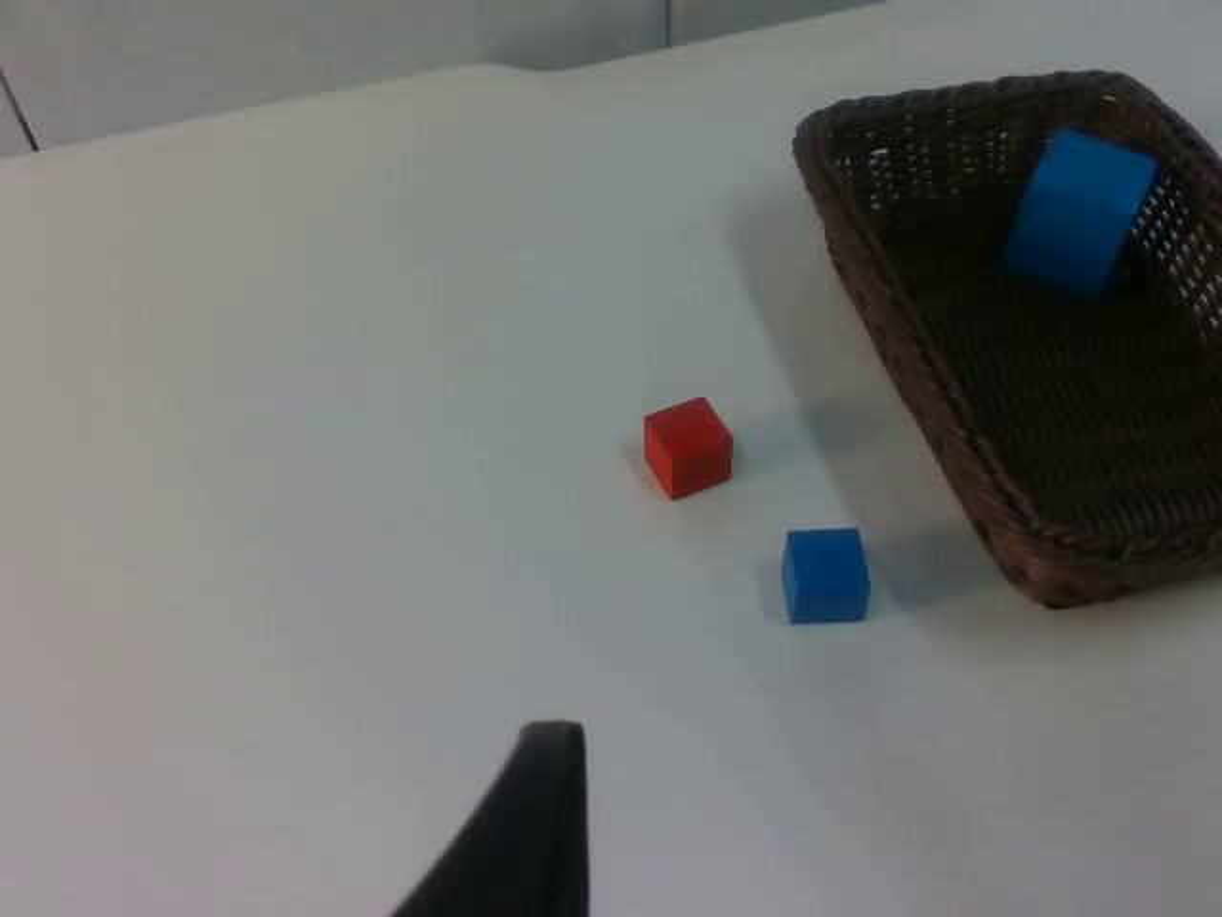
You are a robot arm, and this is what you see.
When the basket seen at 917,365 is moved to the red block seen at 688,449, does it go right or left in the photo? Format: JSON
Answer:
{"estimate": "left"}
From the red block seen at 688,449 to the blue block seen at 825,575: what is the 3D move in camera-relative left/right, up/down and forward/back? Measure in inches. Use signs: + is right and down and forward. Format: JSON
Answer:
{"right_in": 2.0, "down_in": 2.0, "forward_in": -1.7}
Is the red block seen at 688,449 too broad to fit between fingers with a 3 in opening? Format: JSON
Answer:
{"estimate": false}
To get the basket seen at 917,365 onto the blue block seen at 825,575, is the required image direction down or up? Format: JSON
Answer:
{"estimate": "down"}
Compared with 2 in, is the blue block seen at 825,575 wider? Format: JSON
Answer:
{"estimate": false}
